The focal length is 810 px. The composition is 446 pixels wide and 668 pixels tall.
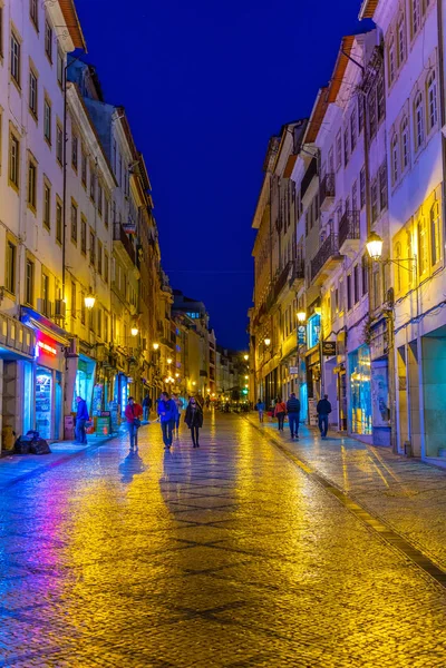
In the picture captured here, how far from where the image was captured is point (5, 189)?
2212 cm

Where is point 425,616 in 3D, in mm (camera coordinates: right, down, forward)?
(1460, 2039, 5852)

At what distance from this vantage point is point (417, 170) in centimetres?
2011

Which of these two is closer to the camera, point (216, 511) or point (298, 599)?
point (298, 599)

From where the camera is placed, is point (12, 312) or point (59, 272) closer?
point (12, 312)

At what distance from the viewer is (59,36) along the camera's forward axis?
3030cm

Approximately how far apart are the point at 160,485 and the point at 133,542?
5.78 metres

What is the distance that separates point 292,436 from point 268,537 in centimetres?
2134

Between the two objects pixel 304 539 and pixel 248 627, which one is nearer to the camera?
pixel 248 627

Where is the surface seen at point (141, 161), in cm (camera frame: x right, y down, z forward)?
(-641, -1348, 6344)

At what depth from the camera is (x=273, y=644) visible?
204 inches

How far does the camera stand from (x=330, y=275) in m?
36.8

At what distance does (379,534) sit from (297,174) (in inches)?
1608

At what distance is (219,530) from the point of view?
966 centimetres

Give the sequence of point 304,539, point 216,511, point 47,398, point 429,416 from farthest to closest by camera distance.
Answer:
point 47,398, point 429,416, point 216,511, point 304,539

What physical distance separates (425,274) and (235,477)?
7008 mm

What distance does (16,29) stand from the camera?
2353 centimetres

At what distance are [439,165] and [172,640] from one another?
14.7m

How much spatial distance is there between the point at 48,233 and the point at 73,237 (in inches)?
203

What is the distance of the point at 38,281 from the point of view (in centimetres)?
2619

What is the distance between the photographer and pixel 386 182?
80.5ft

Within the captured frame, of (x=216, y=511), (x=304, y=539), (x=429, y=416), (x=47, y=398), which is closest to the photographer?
(x=304, y=539)

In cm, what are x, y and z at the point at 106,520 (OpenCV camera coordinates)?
(-151, 242, 1051)
